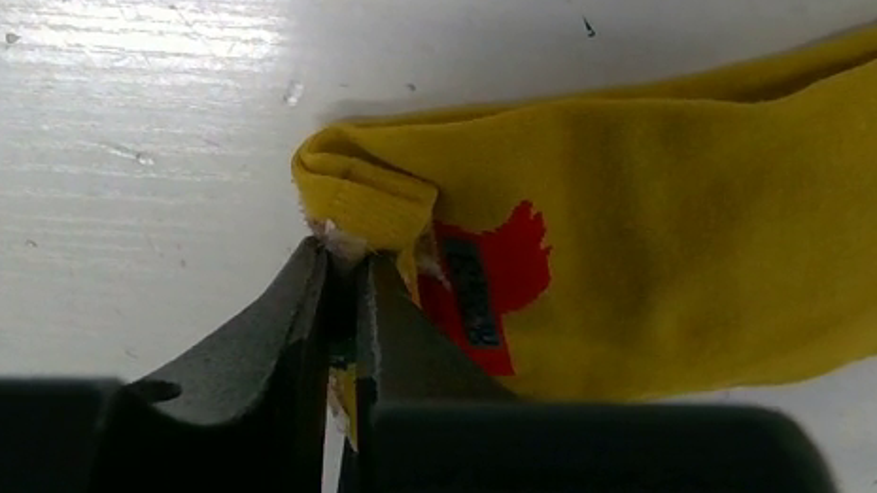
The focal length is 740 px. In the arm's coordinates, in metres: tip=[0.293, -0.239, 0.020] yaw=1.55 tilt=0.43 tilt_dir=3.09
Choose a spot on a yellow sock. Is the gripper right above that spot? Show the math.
Yellow sock: at (762, 221)
Going straight down, the gripper lands at: (349, 256)
Gap right in the image ~ 0.086 m
Gap up in the image ~ 0.005 m
Image right, in the arm's axes = (cos(yaw), sin(yaw)) = (cos(1.55), sin(1.55)) = (0.021, 1.000)
Image up, in the arm's axes = (-sin(yaw), cos(yaw)) = (-1.000, 0.021)
Move = gap right * image right + gap up * image up = 0.086 * (0.021, 1.000) + 0.005 * (-1.000, 0.021) = (-0.003, 0.086) m
Goal = tip + move = (0.293, -0.239) + (-0.003, 0.086) = (0.290, -0.153) m
Distance to move = sqrt((-0.003)**2 + 0.086**2) = 0.086 m
Lined up (within 0.02 m)? 0.086 >= 0.02, so no
